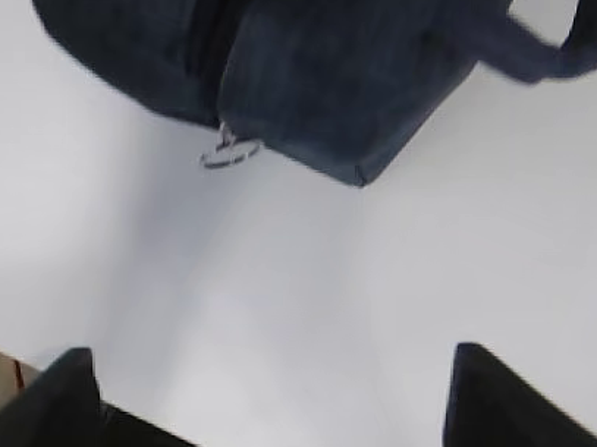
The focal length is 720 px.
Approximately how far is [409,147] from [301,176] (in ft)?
0.188

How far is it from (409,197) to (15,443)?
0.986ft

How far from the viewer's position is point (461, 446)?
0.357 feet

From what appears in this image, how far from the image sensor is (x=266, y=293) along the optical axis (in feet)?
1.261

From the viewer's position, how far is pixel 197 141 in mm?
386

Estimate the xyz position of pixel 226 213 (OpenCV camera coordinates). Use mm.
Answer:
(-39, -6, 386)

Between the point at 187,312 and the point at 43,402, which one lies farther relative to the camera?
the point at 187,312

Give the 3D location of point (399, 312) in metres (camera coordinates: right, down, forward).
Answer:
(0.052, 0.046, 0.373)

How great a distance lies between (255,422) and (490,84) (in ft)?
0.704

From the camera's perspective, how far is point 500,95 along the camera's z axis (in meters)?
0.359

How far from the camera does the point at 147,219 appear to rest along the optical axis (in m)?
0.393

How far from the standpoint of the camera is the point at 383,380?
1.234ft

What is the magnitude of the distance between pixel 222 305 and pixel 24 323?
0.119 meters

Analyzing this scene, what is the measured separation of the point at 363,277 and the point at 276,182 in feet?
0.222

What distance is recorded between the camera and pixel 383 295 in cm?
37.4

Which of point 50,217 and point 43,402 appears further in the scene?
point 50,217

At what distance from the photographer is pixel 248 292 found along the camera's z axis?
1.266 ft

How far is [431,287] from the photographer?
369 mm

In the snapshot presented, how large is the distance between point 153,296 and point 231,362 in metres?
0.057

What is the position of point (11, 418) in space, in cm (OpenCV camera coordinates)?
(-3.7, 2.5, 9.1)
